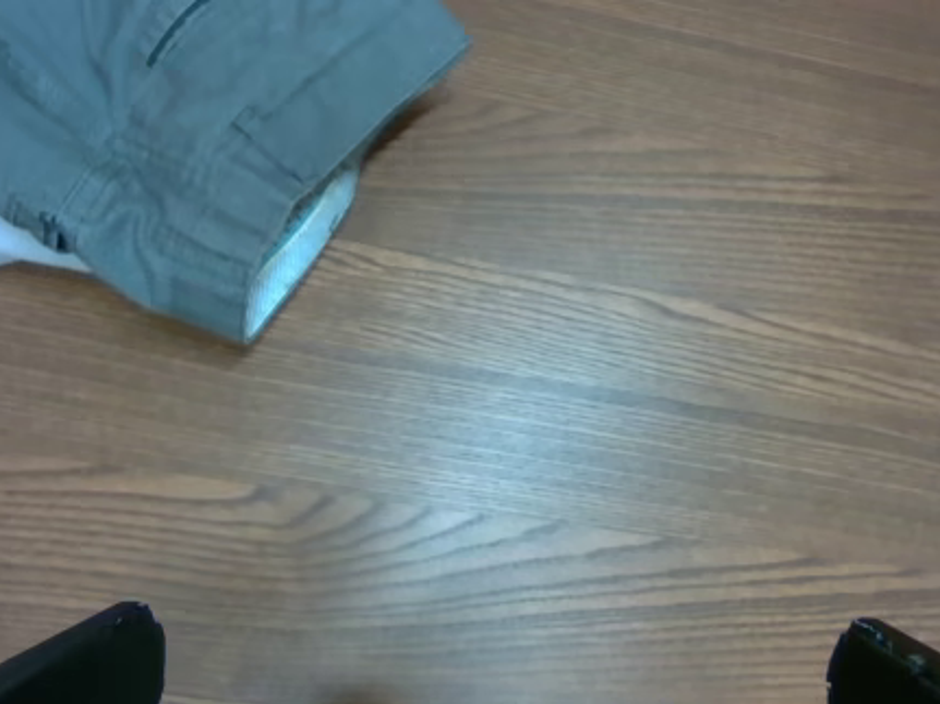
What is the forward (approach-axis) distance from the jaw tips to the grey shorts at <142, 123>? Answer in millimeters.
The grey shorts at <142, 123> is 307 millimeters ahead.

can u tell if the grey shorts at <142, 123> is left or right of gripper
It's left for the grey shorts at <142, 123>.

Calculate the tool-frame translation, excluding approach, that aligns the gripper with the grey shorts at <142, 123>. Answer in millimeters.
You'd move 181 millimeters to the left and 39 millimeters up.

